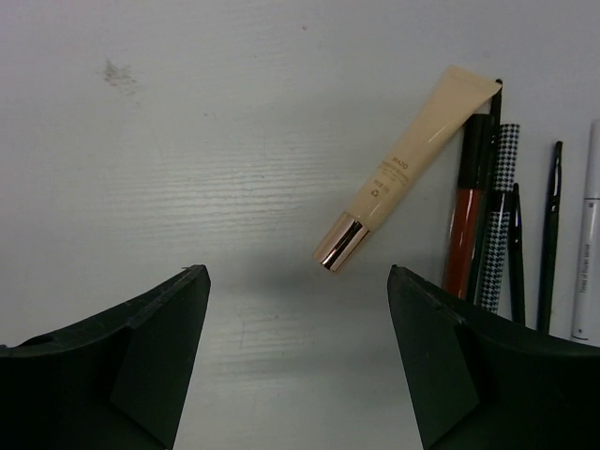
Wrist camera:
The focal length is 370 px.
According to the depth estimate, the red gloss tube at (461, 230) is 18.7 cm from the camera.
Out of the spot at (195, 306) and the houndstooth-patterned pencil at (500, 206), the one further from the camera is the houndstooth-patterned pencil at (500, 206).
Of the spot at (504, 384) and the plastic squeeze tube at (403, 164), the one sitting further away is the plastic squeeze tube at (403, 164).
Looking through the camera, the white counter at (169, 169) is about 20.2 cm away.
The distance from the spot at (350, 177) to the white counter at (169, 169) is 9.9 cm.
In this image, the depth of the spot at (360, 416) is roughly 20.1 cm.
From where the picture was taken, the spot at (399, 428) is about 20.0 cm away.
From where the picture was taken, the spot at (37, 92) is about 20.5 cm away.
